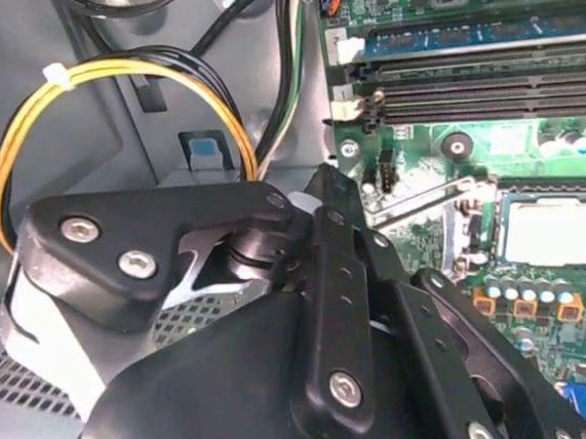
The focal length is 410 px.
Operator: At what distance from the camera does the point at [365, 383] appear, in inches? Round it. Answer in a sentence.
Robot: In camera coordinates, the point at [365, 383] has a depth of 3 in.
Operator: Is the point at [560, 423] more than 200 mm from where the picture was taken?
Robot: no
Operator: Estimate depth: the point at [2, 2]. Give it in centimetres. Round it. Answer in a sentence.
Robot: Looking through the camera, the point at [2, 2] is about 15 cm away.
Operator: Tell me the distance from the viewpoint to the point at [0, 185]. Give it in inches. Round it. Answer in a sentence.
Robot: The depth of the point at [0, 185] is 5 in.
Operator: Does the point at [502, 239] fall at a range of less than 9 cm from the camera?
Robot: no
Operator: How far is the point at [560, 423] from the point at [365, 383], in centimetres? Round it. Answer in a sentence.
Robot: The real-world distance between the point at [560, 423] and the point at [365, 383] is approximately 5 cm.
